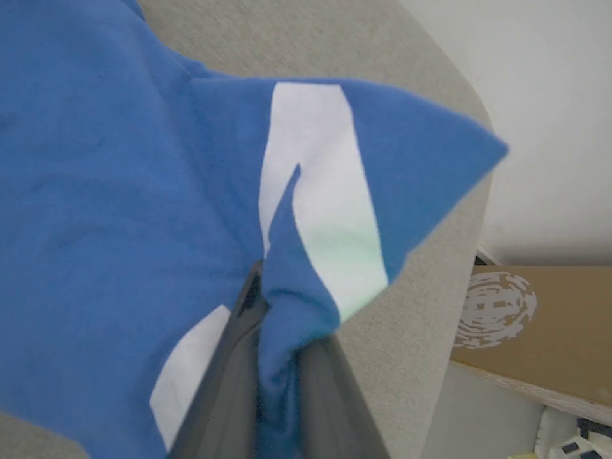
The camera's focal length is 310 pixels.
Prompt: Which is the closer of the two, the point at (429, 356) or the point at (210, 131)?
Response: the point at (210, 131)

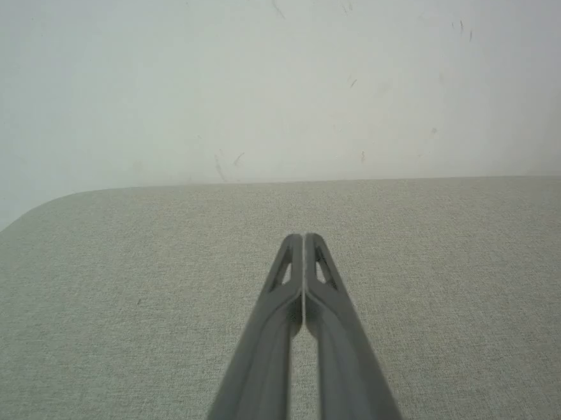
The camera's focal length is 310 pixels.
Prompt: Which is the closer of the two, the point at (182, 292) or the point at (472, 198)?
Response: the point at (182, 292)

